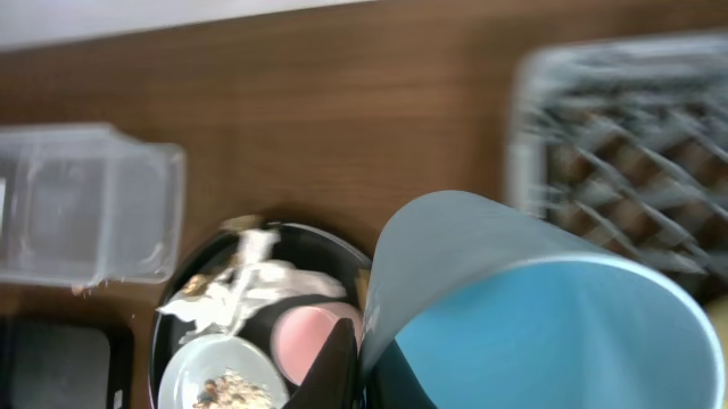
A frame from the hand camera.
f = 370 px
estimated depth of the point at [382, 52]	439 mm
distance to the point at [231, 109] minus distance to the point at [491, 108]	97 mm
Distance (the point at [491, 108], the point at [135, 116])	497 mm
